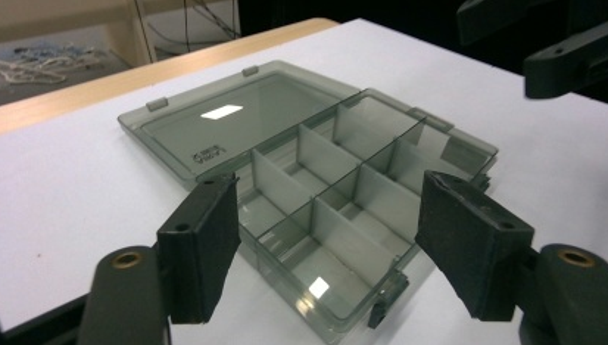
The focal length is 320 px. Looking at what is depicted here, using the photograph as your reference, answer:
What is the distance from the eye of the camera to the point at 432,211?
95mm

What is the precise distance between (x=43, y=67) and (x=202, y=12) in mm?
910

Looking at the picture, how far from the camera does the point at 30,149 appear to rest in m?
0.275

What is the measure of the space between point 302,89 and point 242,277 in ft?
0.816

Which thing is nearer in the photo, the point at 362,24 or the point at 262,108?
the point at 262,108

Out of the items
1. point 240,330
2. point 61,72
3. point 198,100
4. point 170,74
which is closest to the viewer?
point 240,330

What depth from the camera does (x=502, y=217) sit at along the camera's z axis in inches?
2.84

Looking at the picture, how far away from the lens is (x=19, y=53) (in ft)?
5.781

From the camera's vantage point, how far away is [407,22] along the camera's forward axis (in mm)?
937

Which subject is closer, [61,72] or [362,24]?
[362,24]

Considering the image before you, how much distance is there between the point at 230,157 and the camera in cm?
28.4

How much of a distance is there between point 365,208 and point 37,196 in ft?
0.817

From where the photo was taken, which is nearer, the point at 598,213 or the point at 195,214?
the point at 195,214

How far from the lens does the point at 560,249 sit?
0.212ft

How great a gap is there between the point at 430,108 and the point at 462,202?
32.1 cm

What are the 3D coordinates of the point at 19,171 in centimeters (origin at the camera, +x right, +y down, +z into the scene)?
(-23.0, -0.1, 25.6)

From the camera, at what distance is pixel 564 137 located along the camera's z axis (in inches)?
13.63

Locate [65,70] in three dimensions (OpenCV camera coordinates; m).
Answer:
(-1.274, -0.547, 1.682)

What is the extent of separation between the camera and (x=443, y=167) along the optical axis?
235 millimetres

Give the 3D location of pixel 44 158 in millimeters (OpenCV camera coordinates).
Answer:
(-220, -12, 268)

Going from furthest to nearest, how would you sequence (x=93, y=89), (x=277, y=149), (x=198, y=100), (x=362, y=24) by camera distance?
(x=362, y=24) > (x=93, y=89) > (x=198, y=100) > (x=277, y=149)

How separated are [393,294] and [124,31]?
6.285 feet

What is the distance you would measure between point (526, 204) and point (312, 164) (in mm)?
185
